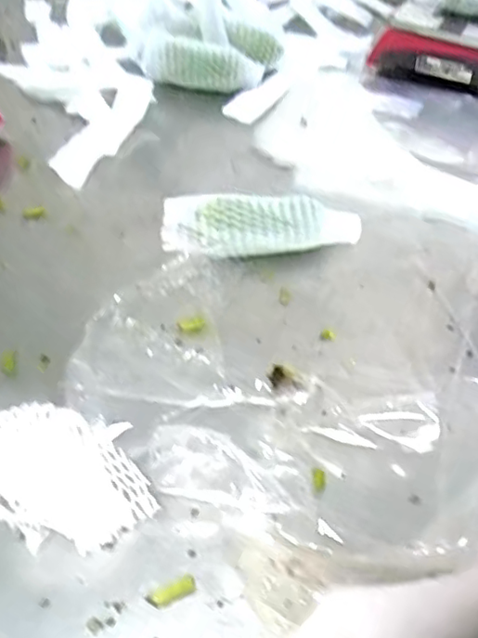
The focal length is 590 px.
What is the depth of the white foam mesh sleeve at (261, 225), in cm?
76.2
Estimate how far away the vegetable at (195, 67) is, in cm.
104.8
